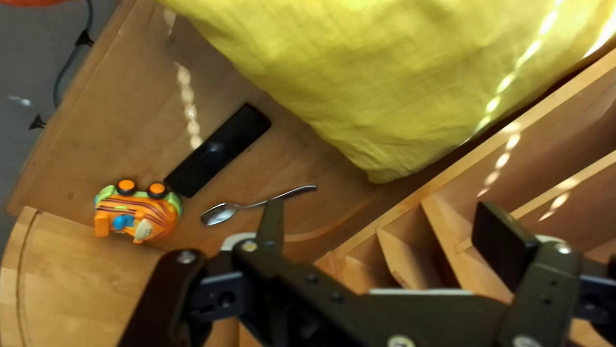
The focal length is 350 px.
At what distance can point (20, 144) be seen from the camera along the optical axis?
1316 millimetres

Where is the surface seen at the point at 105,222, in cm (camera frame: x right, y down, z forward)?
(-30.3, 7.0, 52.3)

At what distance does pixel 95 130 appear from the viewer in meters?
0.482

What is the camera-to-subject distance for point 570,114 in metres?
0.360

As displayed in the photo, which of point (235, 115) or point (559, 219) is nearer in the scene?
point (559, 219)

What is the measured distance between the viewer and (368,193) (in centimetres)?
65.4

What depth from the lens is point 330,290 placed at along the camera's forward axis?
0.087m

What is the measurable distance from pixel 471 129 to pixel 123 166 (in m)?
0.491

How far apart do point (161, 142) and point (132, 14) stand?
6.99 inches

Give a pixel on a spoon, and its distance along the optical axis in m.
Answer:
(219, 213), 0.613 m

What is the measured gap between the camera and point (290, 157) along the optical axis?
0.568 metres

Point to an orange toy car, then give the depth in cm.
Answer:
[139, 212], 53.2 cm

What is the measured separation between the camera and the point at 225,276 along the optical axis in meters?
0.111

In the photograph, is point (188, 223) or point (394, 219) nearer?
point (394, 219)

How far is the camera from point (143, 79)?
0.443m

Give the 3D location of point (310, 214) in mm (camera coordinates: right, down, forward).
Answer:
(0, 76, 671)

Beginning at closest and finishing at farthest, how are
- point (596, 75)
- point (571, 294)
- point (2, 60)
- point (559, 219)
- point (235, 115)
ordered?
point (571, 294)
point (596, 75)
point (559, 219)
point (235, 115)
point (2, 60)

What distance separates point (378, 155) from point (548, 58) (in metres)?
0.209

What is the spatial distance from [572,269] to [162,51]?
44.5cm
